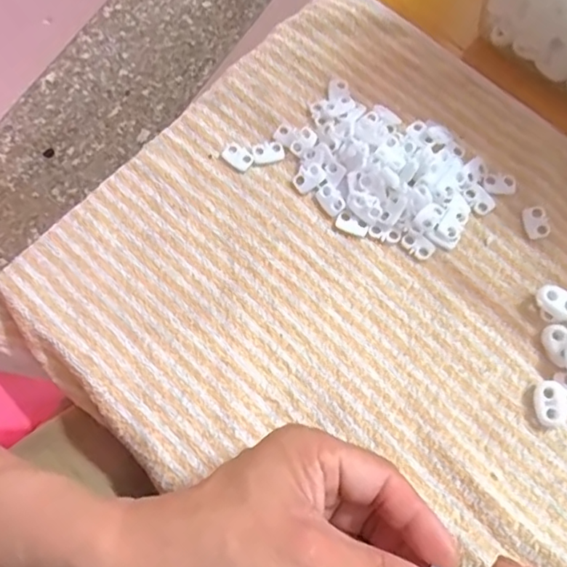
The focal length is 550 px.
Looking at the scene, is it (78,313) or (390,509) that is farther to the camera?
(78,313)

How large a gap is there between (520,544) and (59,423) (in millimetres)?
258

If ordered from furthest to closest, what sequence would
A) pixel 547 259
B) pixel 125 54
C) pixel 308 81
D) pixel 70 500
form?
pixel 125 54, pixel 308 81, pixel 547 259, pixel 70 500

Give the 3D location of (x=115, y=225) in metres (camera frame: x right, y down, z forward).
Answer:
(-0.096, -0.033, 0.317)

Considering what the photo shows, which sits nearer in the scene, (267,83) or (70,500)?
(70,500)

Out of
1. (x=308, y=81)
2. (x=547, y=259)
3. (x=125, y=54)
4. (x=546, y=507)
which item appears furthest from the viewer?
(x=125, y=54)

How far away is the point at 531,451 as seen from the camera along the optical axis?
27.7 cm

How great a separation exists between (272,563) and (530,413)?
16.1cm

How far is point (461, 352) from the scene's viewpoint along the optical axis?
0.957ft

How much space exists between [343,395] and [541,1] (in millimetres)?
229

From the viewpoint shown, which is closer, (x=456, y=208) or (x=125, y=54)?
(x=456, y=208)

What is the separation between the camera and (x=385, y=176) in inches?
12.14

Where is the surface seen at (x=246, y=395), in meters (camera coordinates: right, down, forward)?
(-0.019, 0.058, 0.288)

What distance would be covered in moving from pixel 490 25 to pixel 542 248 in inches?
5.27

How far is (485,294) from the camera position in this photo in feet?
0.984

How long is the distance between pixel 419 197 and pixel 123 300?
6.83 inches

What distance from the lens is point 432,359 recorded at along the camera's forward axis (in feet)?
0.956

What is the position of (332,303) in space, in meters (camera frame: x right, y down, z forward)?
(0.027, 0.011, 0.301)

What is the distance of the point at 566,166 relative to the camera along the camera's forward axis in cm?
31.7

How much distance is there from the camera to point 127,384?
0.291 metres

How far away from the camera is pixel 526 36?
1.008 ft

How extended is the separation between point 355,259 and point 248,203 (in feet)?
0.229

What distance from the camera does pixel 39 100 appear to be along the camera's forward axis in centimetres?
92.6
